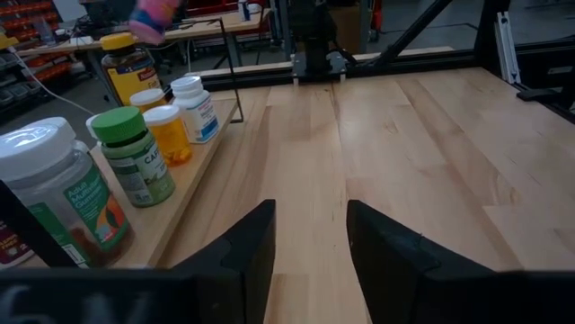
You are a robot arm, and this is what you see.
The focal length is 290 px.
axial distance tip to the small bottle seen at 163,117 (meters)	0.232
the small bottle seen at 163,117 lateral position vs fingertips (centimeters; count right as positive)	-15.6
